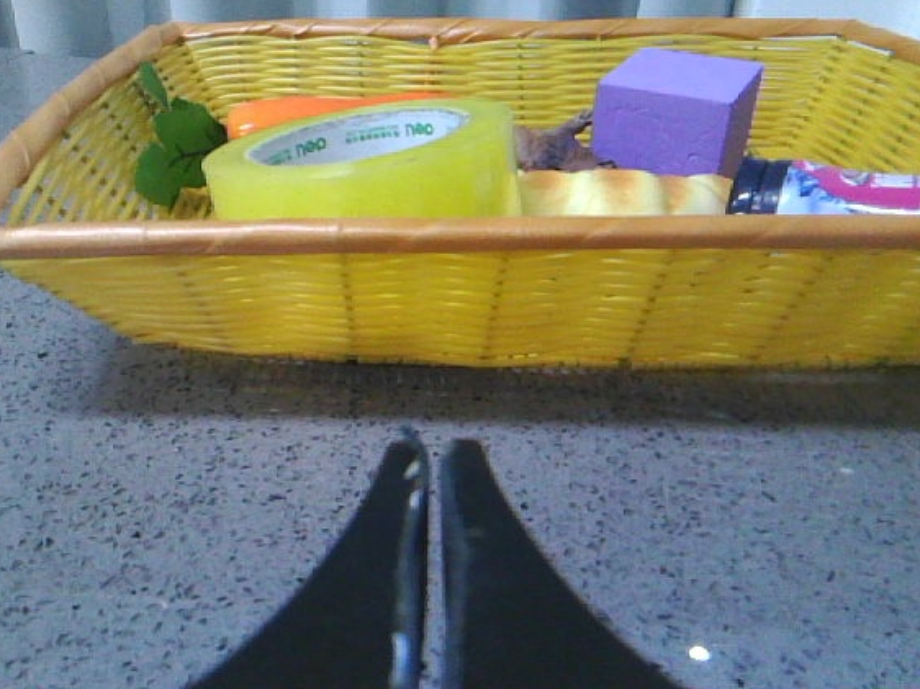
Prompt: In the end effector's frame, what displacement reaches the tape at (414, 157)?
Response: Left by 0.3 centimetres; up by 1.8 centimetres; forward by 15.0 centimetres.

Prompt: Determine if the end effector, advanced 6 centimetres along its pointing direction, would still be short of the yellow basket at (590, 292).
Response: Yes.

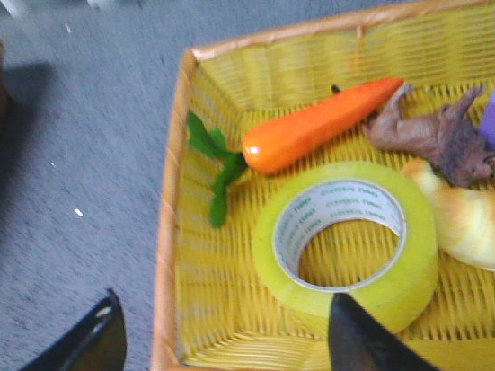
Prompt: In the end effector's frame, what displacement reaches the purple block at (493, 121)?
Response: Right by 18.9 centimetres; up by 1.8 centimetres; forward by 20.5 centimetres.

Prompt: Determine if the end effector, advanced 10 centimetres along its pointing direction, would still be short of the yellow basket at (224, 334).
Response: Yes.

